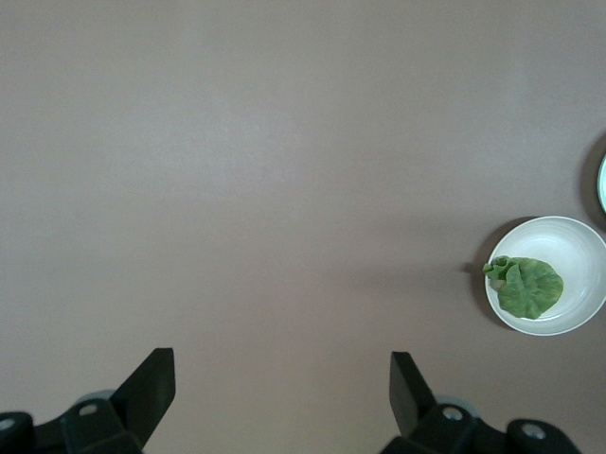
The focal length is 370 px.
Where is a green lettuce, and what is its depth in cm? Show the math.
Pixel: (528, 286)
Endpoints: (498, 297), (553, 270)
Size in pixels = √((553 - 498)² + (297 - 270)²) = 61 px
Real size ≈ 9.6 cm
Distance from the camera = focal length · real size / size in pixels = 370 · 9.6 / 61 = 58.2 cm
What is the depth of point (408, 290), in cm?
62.6
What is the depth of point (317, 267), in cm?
62.9
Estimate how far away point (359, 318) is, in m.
0.638
